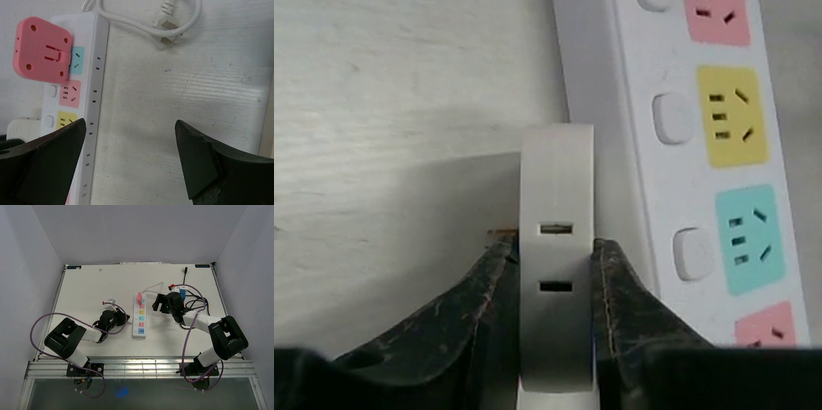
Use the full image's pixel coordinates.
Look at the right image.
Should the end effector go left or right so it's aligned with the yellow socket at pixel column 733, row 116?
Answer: Right
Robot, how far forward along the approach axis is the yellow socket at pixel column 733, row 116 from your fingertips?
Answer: Roughly 6.5 centimetres
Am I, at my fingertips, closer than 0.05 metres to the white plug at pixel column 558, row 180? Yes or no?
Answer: Yes
